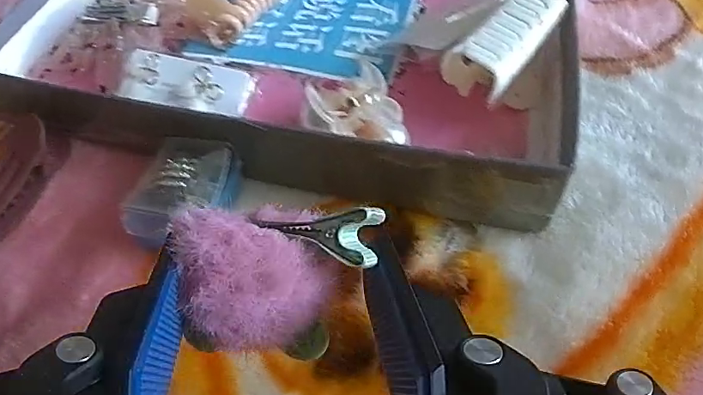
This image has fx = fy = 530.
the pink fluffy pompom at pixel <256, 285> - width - 3.3 centimetres
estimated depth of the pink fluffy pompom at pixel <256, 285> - 10.1 centimetres
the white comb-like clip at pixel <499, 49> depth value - 19.9 centimetres
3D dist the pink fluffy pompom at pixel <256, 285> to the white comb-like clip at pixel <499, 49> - 14.9 centimetres
